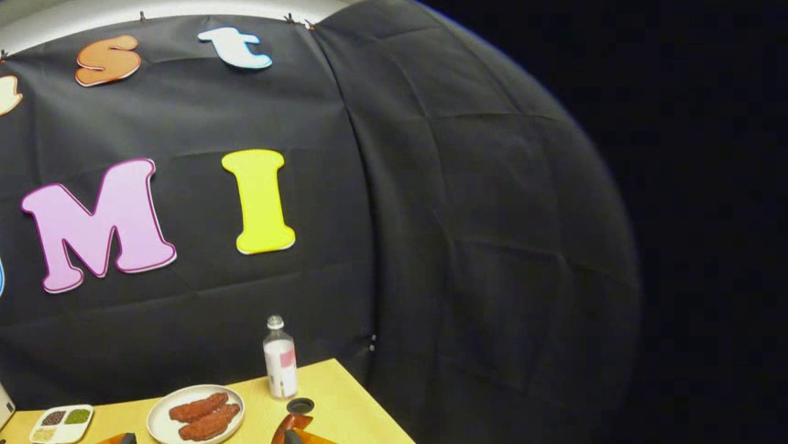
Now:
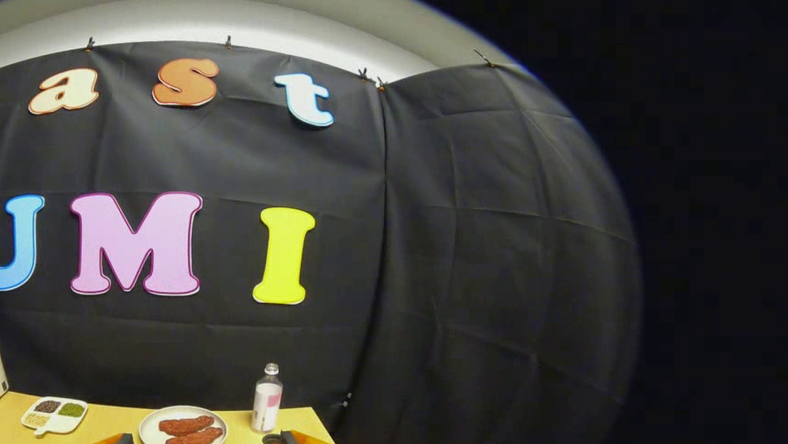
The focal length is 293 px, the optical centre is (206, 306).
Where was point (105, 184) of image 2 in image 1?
[51, 175]
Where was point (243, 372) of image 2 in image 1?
[250, 334]
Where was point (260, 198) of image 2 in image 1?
[216, 147]
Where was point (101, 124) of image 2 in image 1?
[31, 121]
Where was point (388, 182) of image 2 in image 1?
[349, 107]
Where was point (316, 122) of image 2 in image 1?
[254, 65]
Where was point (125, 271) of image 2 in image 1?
[93, 256]
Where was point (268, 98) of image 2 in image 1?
[196, 54]
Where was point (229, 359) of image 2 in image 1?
[231, 323]
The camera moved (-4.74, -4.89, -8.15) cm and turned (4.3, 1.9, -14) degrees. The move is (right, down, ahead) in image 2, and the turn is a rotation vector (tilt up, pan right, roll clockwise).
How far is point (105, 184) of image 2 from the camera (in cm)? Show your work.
In image 1: (51, 175)
Lens distortion: too large to triangulate
Depth by eye ≈ 71.2 cm
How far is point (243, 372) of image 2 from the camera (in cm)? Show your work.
In image 1: (250, 334)
Lens distortion: too large to triangulate
Depth by eye ≈ 84.8 cm
